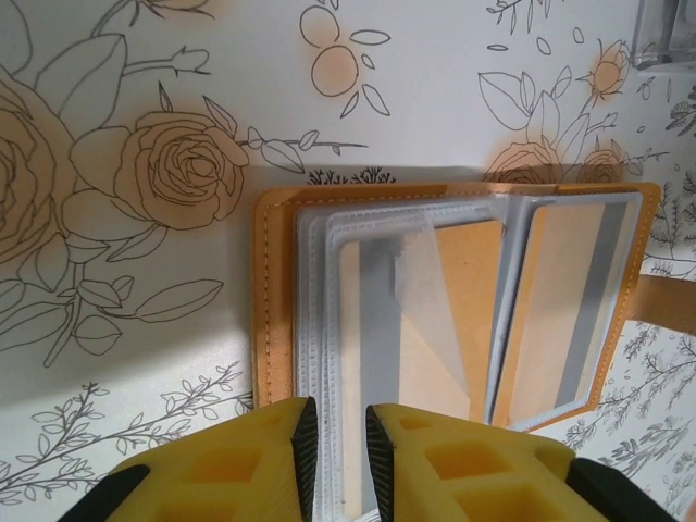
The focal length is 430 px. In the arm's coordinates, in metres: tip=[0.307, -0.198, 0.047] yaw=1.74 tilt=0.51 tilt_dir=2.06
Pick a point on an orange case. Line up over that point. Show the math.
Orange case: at (272, 305)
Going straight down, the gripper lands at: (359, 416)
Gap right in the image ~ -0.010 m
Gap up in the image ~ 0.019 m
Image right, in the arm's axes = (cos(yaw), sin(yaw)) = (cos(1.74), sin(1.74)) = (-0.168, 0.986)
Image up, in the arm's axes = (-sin(yaw), cos(yaw)) = (-0.986, -0.168)
Move = gap right * image right + gap up * image up = -0.010 * (-0.168, 0.986) + 0.019 * (-0.986, -0.168) = (-0.017, -0.013) m
New position = tip + move = (0.307, -0.198) + (-0.017, -0.013) = (0.290, -0.211) m
Distance to move = sqrt((-0.017)**2 + (-0.013)**2) = 0.021 m
Lined up already (within 0.02 m)? 0.021 >= 0.02, so no
